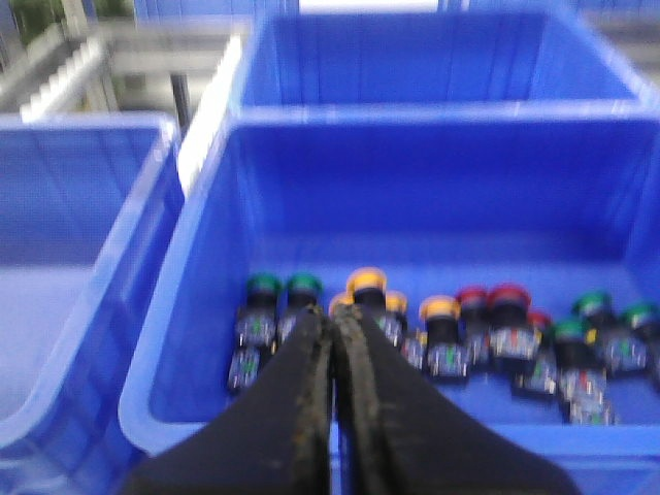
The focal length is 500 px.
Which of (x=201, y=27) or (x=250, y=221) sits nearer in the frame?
(x=250, y=221)

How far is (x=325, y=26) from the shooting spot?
2.446 ft

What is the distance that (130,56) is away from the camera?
1.109 m

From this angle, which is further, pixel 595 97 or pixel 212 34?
pixel 212 34

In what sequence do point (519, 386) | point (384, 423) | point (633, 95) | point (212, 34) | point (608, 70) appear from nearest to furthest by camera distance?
point (384, 423) → point (519, 386) → point (633, 95) → point (608, 70) → point (212, 34)

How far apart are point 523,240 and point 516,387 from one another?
0.200m

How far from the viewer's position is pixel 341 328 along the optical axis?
11.2 cm

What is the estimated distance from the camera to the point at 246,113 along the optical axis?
494 millimetres

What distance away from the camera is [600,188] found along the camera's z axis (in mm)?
529

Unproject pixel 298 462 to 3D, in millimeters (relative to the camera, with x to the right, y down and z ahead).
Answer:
(-4, 29, 62)

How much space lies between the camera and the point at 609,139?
0.488m

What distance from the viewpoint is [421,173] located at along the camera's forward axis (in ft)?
1.705

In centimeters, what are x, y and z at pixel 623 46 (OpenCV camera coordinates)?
(62.9, -38.2, 109.7)

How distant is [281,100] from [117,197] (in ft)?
1.130

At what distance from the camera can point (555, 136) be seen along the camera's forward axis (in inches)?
19.18

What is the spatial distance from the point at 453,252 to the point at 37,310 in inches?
17.14

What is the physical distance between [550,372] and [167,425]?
0.310 metres

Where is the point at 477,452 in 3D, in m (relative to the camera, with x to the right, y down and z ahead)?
(0.018, 0.028, 0.063)

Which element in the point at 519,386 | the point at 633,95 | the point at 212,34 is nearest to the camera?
the point at 519,386

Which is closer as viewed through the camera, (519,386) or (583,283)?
(519,386)

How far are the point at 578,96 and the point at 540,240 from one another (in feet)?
0.658

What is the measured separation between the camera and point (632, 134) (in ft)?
1.580

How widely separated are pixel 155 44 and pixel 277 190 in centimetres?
73.3
